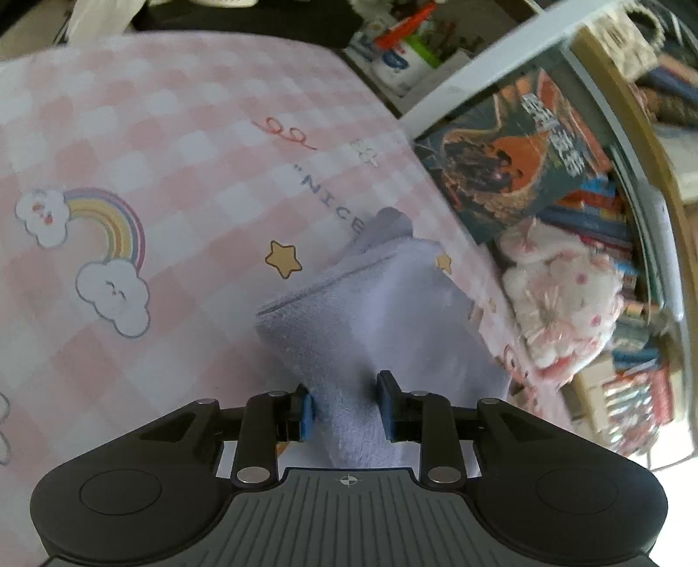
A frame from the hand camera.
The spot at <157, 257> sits 143 mm from the camera.
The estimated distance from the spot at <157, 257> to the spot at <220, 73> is 196 mm.
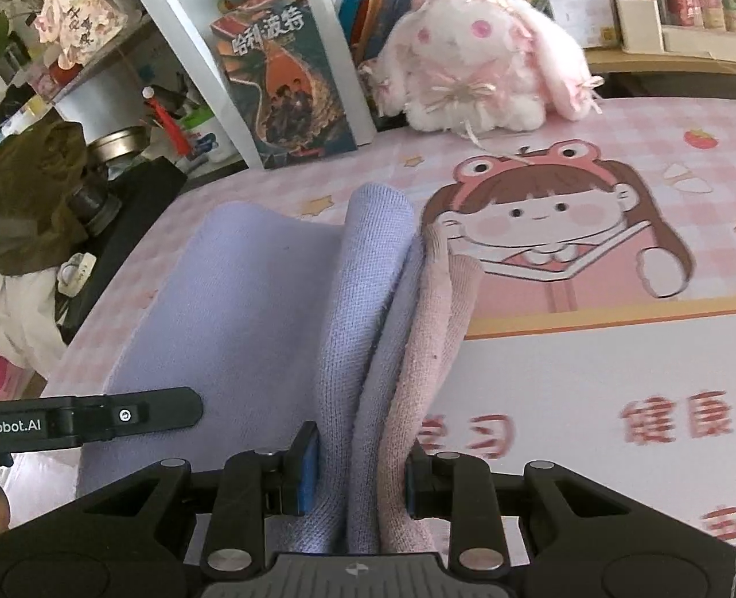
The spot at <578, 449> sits 181 mm from the camera.
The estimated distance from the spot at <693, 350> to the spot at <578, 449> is 91 mm.
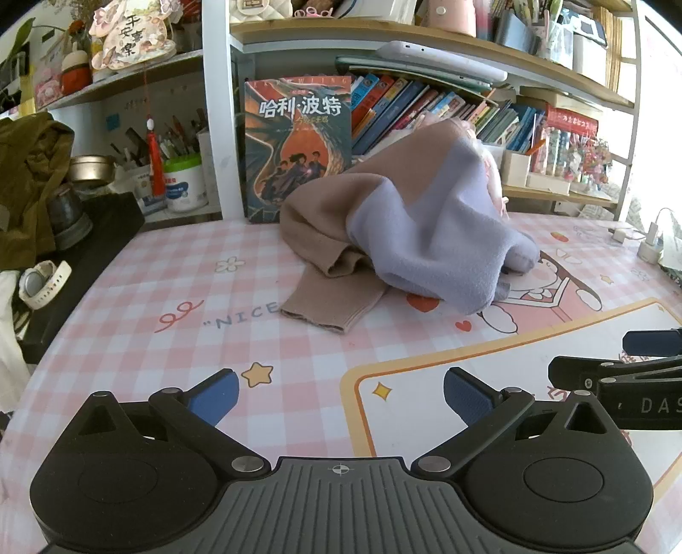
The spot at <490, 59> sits 468 mm from the camera.
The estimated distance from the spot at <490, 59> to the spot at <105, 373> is 796 mm.
